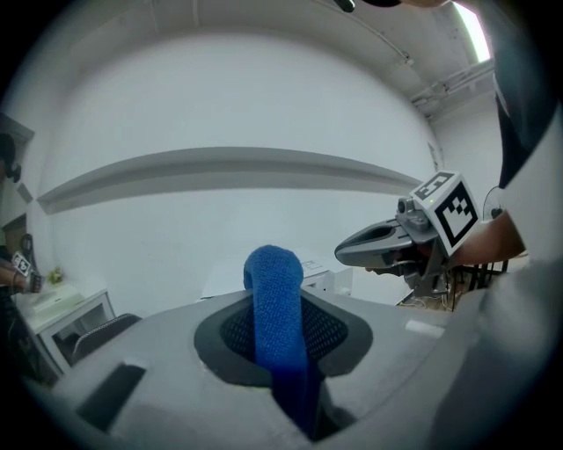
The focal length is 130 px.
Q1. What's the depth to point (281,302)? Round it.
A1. 3 inches

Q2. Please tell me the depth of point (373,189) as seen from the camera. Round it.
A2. 38 inches

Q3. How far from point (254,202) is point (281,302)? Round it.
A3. 27 inches

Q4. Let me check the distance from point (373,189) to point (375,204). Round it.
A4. 5 inches

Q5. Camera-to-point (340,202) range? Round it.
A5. 34 inches

